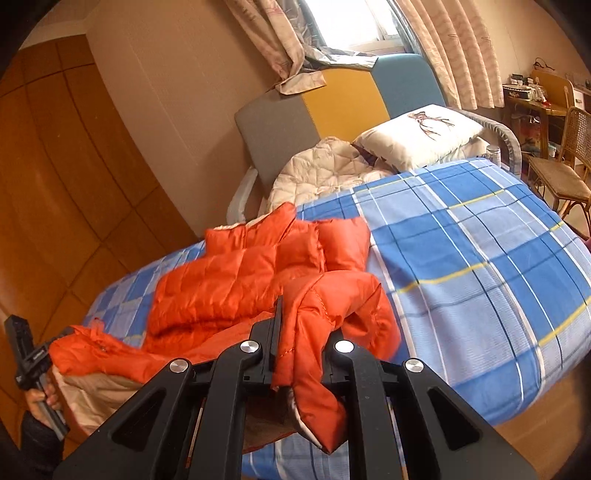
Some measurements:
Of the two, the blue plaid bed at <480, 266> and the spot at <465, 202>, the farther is the spot at <465, 202>.
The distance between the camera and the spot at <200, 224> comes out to 73.1 inches.
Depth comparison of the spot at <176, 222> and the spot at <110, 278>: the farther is the spot at <176, 222>.
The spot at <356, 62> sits 34.0 inches from the camera.
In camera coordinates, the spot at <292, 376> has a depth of 2.9 inches.
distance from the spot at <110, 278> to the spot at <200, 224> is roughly 38.0 inches
